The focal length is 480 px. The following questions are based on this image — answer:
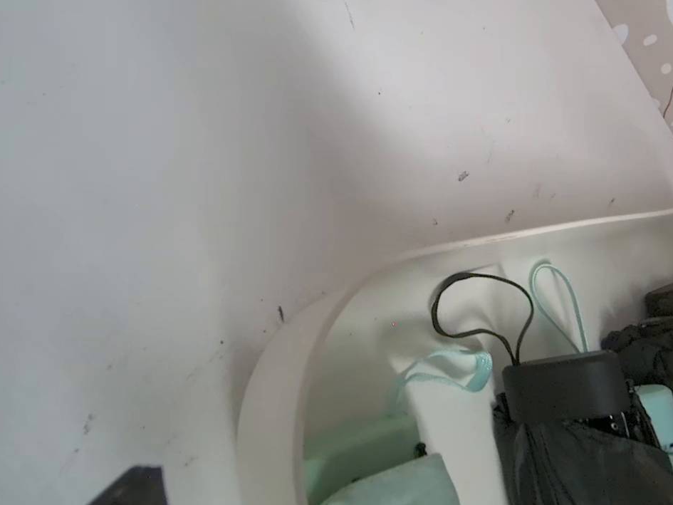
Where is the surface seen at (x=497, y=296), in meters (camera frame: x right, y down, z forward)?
(0.091, 0.022, 0.261)

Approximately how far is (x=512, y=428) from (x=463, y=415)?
2.4cm

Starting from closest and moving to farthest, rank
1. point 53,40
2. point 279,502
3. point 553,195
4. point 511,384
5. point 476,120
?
1. point 279,502
2. point 53,40
3. point 511,384
4. point 476,120
5. point 553,195

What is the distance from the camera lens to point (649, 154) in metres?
0.386

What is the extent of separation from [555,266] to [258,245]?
7.41 inches

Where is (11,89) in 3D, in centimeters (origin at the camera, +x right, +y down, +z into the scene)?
(-11.3, -5.5, 18.0)

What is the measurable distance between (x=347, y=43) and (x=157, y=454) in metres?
0.198

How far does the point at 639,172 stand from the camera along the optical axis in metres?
0.371

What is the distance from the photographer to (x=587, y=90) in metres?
0.362

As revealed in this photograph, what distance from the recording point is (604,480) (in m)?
0.203

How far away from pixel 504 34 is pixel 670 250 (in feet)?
0.673

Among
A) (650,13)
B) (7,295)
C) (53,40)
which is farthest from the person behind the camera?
(650,13)

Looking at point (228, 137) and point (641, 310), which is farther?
point (641, 310)

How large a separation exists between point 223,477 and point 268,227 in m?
0.090

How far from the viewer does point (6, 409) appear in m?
0.161

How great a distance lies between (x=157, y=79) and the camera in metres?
0.204

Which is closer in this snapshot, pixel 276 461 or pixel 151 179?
pixel 276 461

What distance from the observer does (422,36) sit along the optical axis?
11.18 inches

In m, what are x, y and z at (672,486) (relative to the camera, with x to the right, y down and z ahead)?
(0.058, 0.037, 0.079)

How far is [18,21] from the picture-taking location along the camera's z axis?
185mm

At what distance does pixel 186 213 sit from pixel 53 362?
0.064 metres

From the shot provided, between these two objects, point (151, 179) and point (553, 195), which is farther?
point (553, 195)

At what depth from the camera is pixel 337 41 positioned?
252 millimetres
